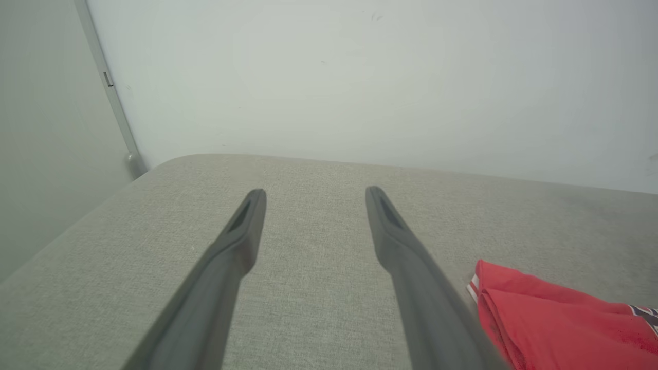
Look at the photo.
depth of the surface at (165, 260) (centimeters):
27
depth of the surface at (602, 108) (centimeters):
55
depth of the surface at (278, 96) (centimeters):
63
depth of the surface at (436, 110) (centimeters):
60
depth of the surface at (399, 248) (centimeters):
8
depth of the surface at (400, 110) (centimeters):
60
